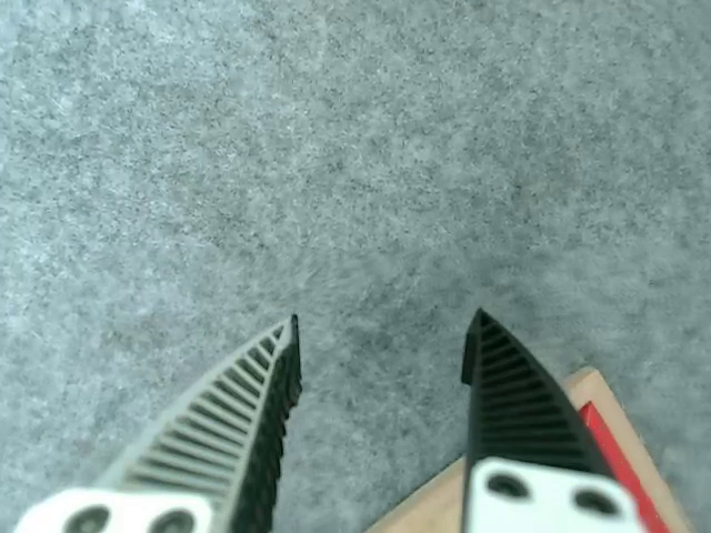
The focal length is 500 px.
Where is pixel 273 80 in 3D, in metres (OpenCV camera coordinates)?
(-0.032, -0.072, 0.194)

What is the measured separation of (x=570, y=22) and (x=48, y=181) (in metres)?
0.222

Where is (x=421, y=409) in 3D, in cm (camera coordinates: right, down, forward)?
(2.7, 5.9, 20.7)

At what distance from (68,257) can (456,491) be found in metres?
0.175

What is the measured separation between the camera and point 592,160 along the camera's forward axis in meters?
0.222

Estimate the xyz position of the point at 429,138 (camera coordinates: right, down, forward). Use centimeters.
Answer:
(3.1, -5.3, 20.8)

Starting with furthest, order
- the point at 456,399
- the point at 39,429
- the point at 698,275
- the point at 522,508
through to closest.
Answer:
1. the point at 698,275
2. the point at 456,399
3. the point at 39,429
4. the point at 522,508

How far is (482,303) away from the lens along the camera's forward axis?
0.692ft

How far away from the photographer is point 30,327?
180 mm

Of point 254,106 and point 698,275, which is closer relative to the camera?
point 254,106

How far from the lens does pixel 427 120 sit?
0.208 metres

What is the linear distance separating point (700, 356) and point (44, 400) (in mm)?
277

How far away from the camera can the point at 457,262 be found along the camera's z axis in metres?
0.208

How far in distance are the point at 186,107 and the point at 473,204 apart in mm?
120

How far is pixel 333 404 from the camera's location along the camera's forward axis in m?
0.200

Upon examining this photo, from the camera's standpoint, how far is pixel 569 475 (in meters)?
0.077

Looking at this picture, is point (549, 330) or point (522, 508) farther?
point (549, 330)

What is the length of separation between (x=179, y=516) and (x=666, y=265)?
0.766ft

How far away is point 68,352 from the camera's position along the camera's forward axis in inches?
7.16

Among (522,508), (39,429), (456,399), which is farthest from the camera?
(456,399)

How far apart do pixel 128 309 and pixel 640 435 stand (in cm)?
22.5

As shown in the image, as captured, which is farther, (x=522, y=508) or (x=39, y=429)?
(x=39, y=429)

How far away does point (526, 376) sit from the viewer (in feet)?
0.342
